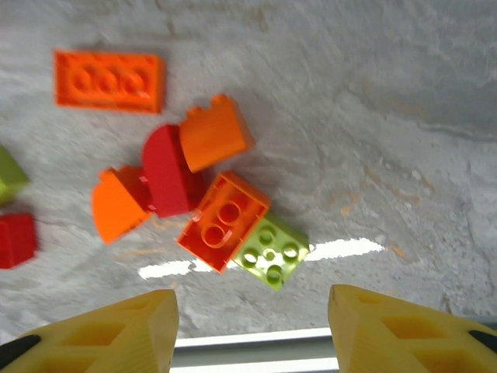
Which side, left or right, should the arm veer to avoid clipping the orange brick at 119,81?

Right.

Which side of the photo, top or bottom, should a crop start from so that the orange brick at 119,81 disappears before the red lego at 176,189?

Top.

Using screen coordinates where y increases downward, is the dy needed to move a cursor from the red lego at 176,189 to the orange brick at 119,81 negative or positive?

Negative.

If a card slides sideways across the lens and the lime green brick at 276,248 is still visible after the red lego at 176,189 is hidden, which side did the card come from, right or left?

Left.

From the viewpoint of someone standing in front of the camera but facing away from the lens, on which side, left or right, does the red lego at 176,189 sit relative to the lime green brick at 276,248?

Left.

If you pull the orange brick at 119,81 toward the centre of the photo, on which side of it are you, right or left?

Right.

